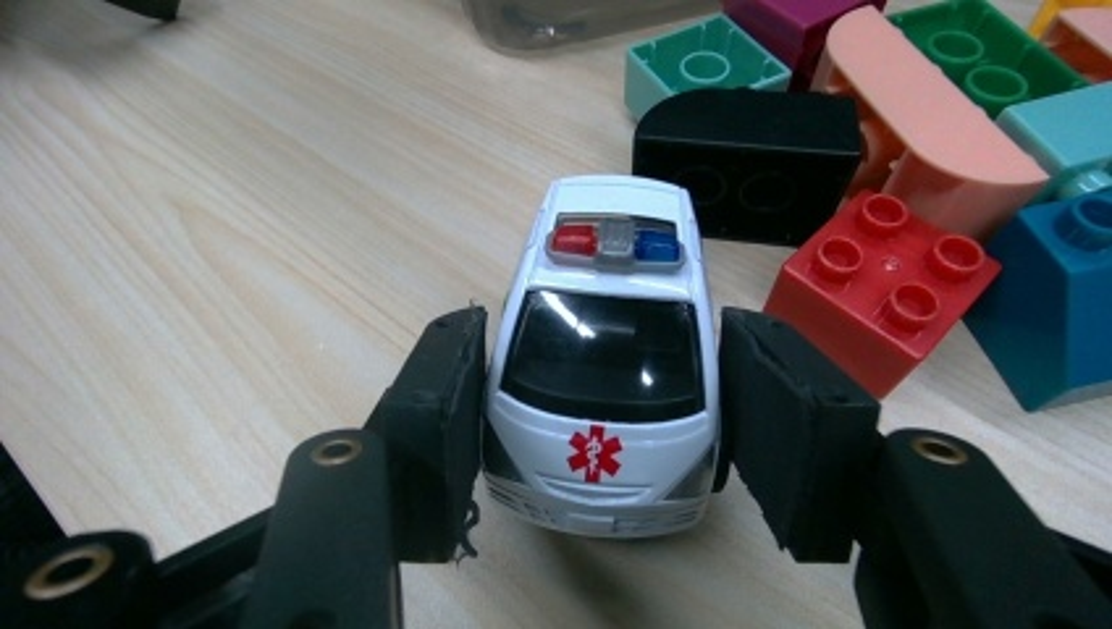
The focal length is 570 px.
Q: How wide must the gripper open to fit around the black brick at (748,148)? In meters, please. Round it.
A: 0.05 m
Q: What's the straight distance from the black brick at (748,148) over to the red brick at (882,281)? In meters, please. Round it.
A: 0.04 m
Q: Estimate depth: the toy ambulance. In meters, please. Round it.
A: 0.08 m
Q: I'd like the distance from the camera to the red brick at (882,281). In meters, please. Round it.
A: 0.12 m
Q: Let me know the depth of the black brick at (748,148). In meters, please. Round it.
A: 0.12 m
